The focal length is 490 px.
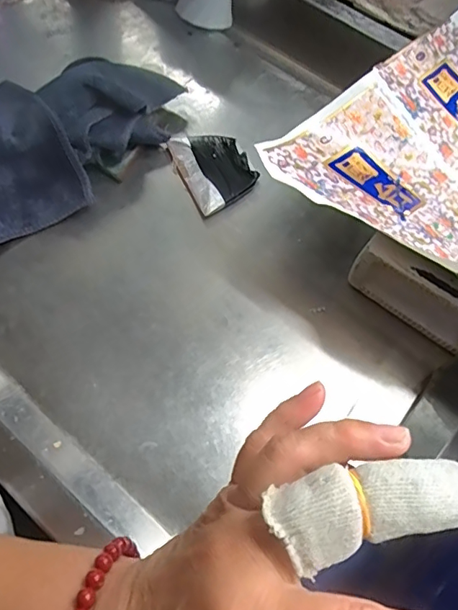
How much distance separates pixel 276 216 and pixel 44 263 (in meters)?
0.186

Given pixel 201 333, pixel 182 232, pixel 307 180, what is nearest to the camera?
pixel 307 180

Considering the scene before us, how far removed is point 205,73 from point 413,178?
240 millimetres

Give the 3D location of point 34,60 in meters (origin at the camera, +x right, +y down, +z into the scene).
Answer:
(-0.204, -0.255, 0.514)

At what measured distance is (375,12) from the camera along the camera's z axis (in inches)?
18.92

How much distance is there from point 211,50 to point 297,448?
448 mm

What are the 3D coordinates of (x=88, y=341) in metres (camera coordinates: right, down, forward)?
(-0.097, 0.025, 0.340)

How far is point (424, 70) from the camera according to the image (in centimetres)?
40.3

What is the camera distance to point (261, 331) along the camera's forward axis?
35.2 cm

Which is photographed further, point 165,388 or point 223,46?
point 223,46

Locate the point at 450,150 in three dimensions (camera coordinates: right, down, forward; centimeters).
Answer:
(17.2, -12.0, 38.0)

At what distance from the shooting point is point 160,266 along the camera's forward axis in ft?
1.214

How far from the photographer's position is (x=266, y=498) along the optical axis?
169 mm

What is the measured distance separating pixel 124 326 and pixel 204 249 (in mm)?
88

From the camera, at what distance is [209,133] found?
1.461ft

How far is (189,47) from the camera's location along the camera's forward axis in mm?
505

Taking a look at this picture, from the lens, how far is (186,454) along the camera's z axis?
308 millimetres

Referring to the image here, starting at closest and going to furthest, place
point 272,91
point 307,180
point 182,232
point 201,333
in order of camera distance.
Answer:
1. point 307,180
2. point 201,333
3. point 182,232
4. point 272,91

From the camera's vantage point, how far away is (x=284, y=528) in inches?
6.39

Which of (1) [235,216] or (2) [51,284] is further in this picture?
(1) [235,216]

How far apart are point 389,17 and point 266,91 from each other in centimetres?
14.2

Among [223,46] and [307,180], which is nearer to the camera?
[307,180]

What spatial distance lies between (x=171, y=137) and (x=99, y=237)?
0.378ft
